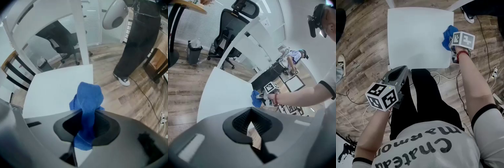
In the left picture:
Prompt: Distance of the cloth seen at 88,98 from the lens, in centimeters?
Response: 9.8

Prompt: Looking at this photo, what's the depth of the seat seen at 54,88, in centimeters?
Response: 18.2

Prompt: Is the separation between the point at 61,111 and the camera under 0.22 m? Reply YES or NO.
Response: YES

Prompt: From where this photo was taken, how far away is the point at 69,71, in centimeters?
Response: 20.7

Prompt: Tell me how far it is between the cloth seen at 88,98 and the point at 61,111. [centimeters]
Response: 10.8

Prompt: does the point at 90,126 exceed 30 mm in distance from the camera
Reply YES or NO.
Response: YES

